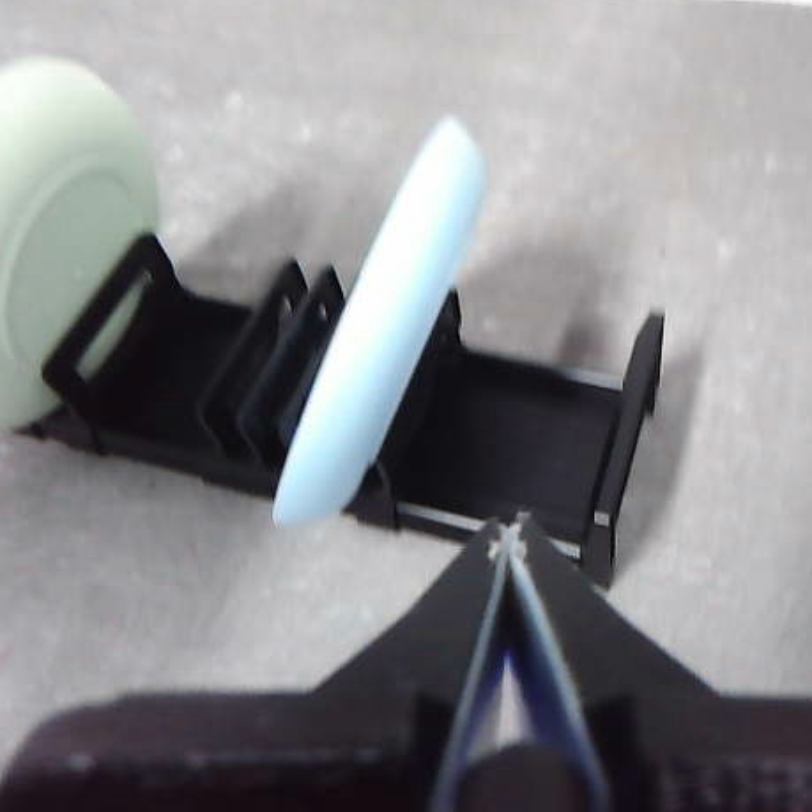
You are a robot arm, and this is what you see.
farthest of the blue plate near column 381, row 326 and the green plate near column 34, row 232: the green plate
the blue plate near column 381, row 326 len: 17.4 cm
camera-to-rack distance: 45.0 cm
